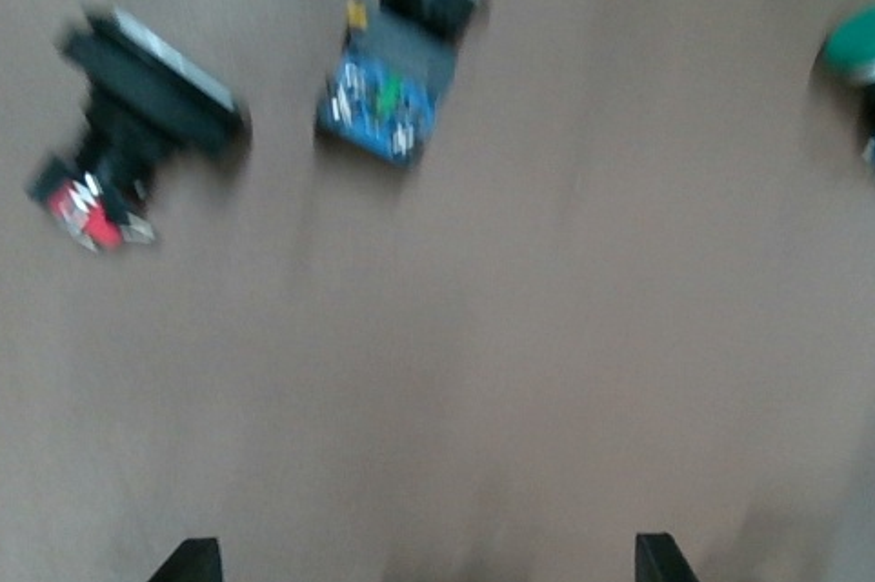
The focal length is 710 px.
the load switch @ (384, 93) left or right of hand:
left
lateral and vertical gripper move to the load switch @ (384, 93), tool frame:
left: 2 centimeters, up: 11 centimeters
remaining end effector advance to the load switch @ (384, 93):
6 centimeters
